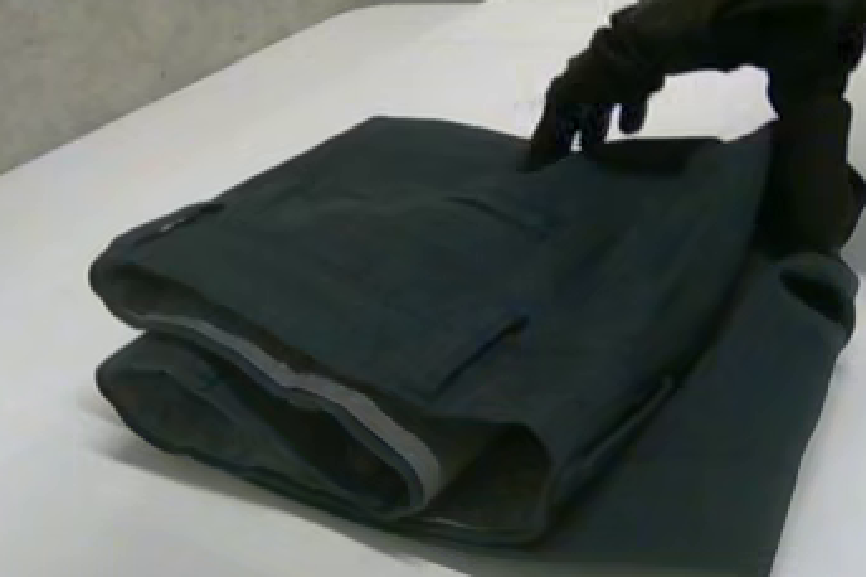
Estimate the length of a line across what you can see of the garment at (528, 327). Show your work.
Actual span ≈ 27.3 cm
Edges: (90, 281), (831, 360)
Span in the image = √((831 − 90)² + (360 − 281)²) = 745 px
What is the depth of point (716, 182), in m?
0.378
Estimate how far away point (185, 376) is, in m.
0.351
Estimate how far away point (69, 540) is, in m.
0.344
